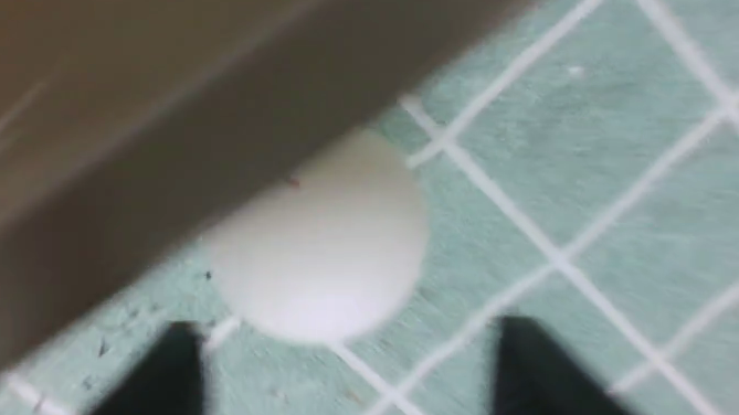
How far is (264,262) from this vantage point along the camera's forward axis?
16.1cm

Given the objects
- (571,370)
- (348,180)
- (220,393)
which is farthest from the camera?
(220,393)

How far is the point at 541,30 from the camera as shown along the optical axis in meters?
0.188

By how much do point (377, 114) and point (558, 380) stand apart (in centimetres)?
9.0

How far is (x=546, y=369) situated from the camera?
0.103m

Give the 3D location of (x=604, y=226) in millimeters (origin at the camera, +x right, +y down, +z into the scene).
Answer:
(48, 4, 209)

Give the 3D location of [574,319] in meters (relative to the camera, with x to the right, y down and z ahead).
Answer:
(0.044, 0.024, 0.217)

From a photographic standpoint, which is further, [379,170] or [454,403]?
[454,403]

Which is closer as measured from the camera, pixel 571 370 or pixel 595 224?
pixel 571 370

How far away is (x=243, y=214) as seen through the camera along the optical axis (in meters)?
0.163

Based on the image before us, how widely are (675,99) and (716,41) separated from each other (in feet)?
0.045

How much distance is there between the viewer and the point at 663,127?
0.203m

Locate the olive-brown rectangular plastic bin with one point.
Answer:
[115,13]

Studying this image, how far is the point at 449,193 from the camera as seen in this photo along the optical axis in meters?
0.197

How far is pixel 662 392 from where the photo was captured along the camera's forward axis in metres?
0.232

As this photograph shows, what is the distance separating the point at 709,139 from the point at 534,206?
0.039m

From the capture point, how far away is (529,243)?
20.6 centimetres

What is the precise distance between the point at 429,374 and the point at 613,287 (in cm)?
4.3
